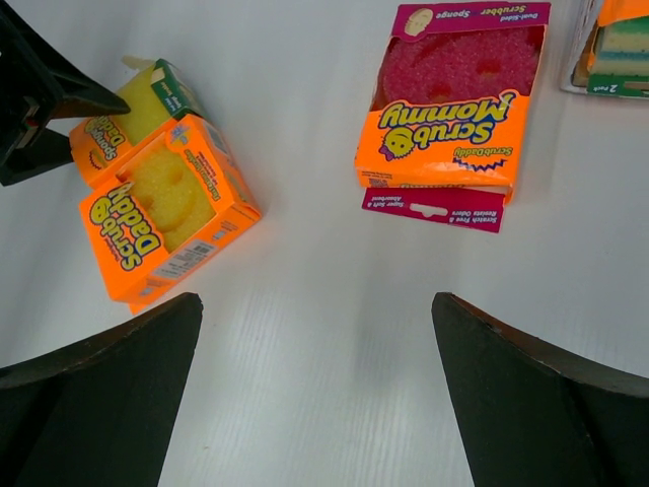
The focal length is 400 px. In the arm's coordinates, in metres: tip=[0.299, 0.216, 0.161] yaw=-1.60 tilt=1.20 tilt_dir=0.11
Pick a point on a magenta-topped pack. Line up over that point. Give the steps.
Magenta-topped pack: at (451, 113)
Going straight down, the gripper lands at: (383, 334)
Offset right in the picture ≈ 0.059 m
Offset up in the picture ≈ 0.136 m
Picture right, in the arm's axes = (cos(yaw), sin(yaw)) = (cos(-1.60), sin(-1.60)) = (-0.029, -1.000)
Picture up, in the arm's axes = (-sin(yaw), cos(yaw)) = (1.000, -0.029)
Move = offset right * picture right + offset up * picture up = 0.059 * (-0.029, -1.000) + 0.136 * (1.000, -0.029) = (0.134, -0.063) m
Goal = tip + move = (0.299, 0.216) + (0.134, -0.063) = (0.433, 0.153) m
Distance to move = sqrt(0.134^2 + (-0.063)^2) = 0.148 m
Lined up to begin with (within 0.02 m)? 0.148 >= 0.02, so no
